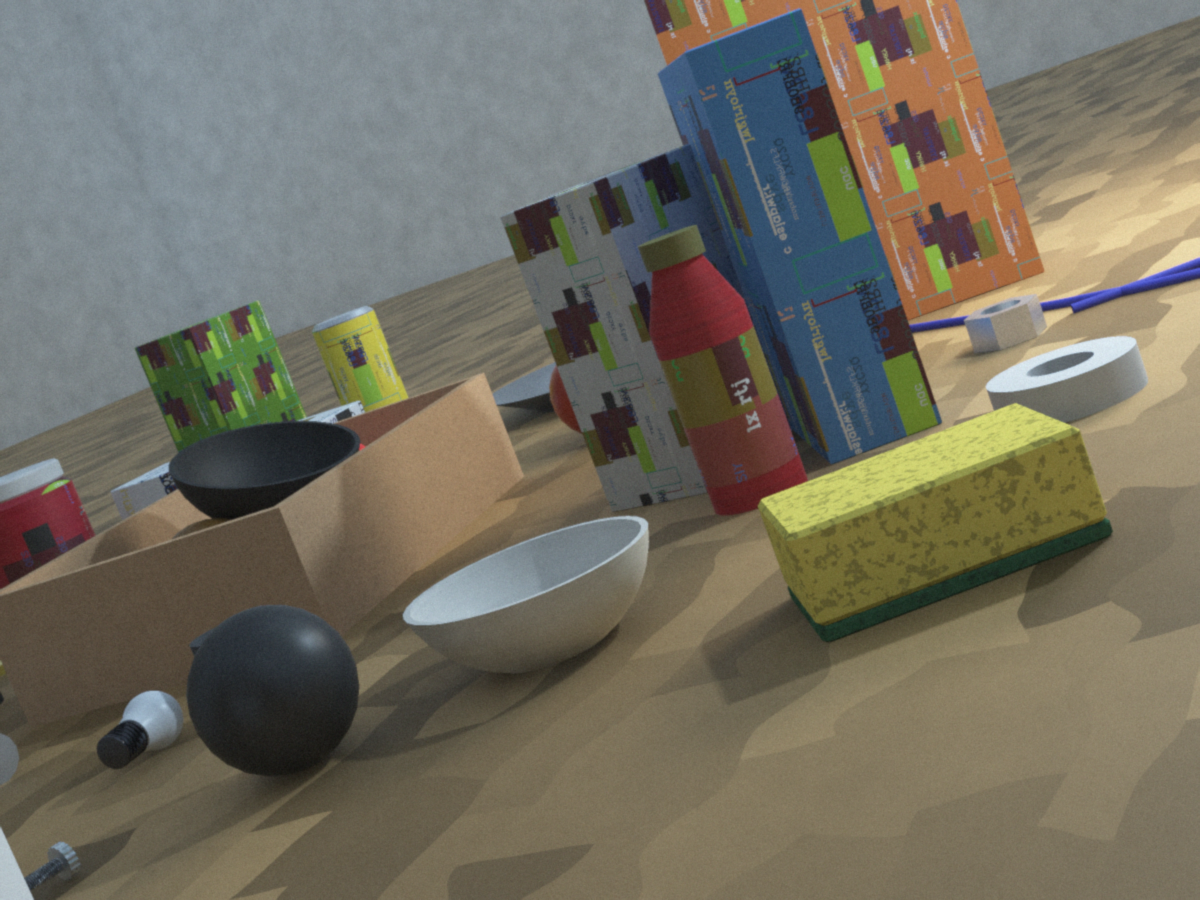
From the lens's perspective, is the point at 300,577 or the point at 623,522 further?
the point at 300,577

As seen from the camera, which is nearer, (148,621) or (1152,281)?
(148,621)

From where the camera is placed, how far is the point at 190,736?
31.12 inches

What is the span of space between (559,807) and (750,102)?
1.339 ft

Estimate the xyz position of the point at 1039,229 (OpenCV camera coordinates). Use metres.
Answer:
(0.359, -0.180, 1.393)

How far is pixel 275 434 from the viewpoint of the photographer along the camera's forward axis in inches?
41.82

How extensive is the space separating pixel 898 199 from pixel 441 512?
39.7 centimetres

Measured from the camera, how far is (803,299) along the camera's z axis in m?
0.834

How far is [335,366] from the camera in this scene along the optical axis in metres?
1.370

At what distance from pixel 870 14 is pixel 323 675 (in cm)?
69.2

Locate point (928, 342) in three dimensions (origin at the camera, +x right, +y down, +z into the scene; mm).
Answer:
(208, -68, 1079)

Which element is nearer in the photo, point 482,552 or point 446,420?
point 482,552

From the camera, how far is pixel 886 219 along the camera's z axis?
1.177m

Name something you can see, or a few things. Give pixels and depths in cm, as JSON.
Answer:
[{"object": "bowl", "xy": [258, 465], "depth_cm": 105.8}, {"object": "nut", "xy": [1005, 323], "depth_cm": 96.8}]

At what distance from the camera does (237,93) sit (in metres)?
5.008

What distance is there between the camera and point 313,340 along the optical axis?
4.162m

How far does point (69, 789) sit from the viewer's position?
0.777 metres

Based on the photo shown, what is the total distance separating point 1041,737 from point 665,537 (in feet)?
1.269
